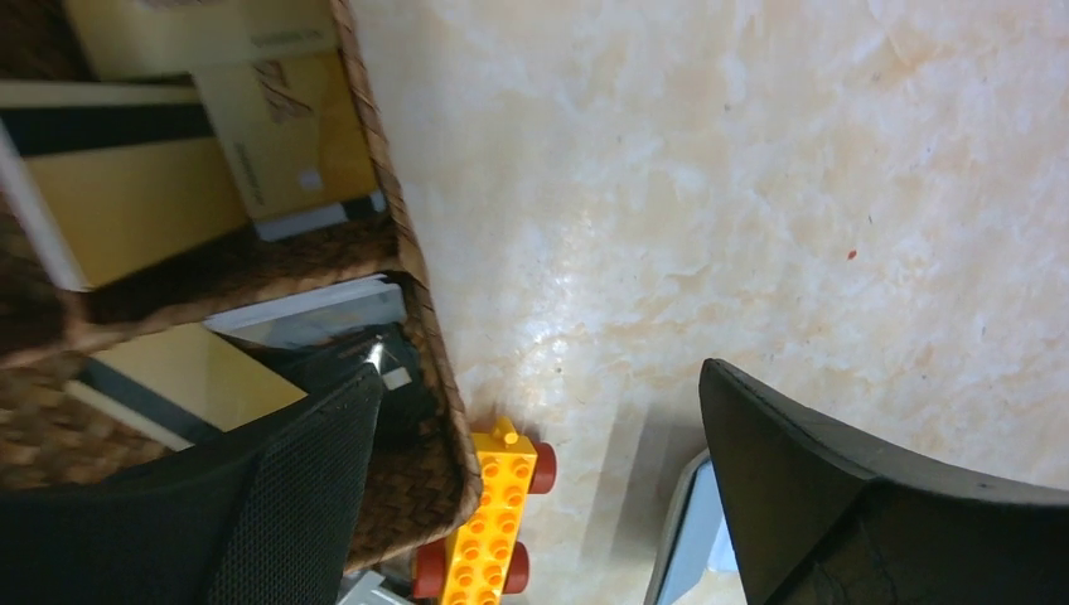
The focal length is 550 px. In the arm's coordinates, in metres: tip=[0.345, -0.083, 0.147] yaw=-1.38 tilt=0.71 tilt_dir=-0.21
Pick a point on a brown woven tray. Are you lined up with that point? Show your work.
Brown woven tray: pixel (64, 444)
Spot straight below the gripper: (461, 286)
Gap right in the picture ≈ -0.171 m
Gap up in the picture ≈ -0.059 m
Picture right, in the arm's axes = (cos(yaw), sin(yaw)) = (cos(-1.38), sin(-1.38)) = (0.190, -0.982)
Picture up, in the arm's axes = (-sin(yaw), cos(yaw)) = (0.982, 0.190)
Move = gap right * picture right + gap up * picture up = -0.171 * (0.190, -0.982) + (-0.059) * (0.982, 0.190) = (-0.090, 0.157) m
Target = tip + move = (0.345, -0.083) + (-0.090, 0.157) = (0.255, 0.074) m
Distance to move = sqrt((-0.090)^2 + 0.157^2) = 0.181 m
Lined up (within 0.02 m)? 0.181 >= 0.02, so no
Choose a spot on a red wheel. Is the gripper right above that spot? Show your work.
Red wheel: pixel (543, 478)
Spot straight below the gripper: (461, 286)
Gap right in the picture ≈ 0.037 m
Gap up in the picture ≈ -0.102 m
Picture right, in the arm's axes = (cos(yaw), sin(yaw)) = (cos(-1.38), sin(-1.38)) = (0.190, -0.982)
Picture up, in the arm's axes = (-sin(yaw), cos(yaw)) = (0.982, 0.190)
Move = gap right * picture right + gap up * picture up = 0.037 * (0.190, -0.982) + (-0.102) * (0.982, 0.190) = (-0.093, -0.056) m
Target = tip + move = (0.345, -0.083) + (-0.093, -0.056) = (0.252, -0.139) m
Distance to move = sqrt((-0.093)^2 + (-0.056)^2) = 0.109 m
Lined up (within 0.02 m)? 0.109 >= 0.02, so no
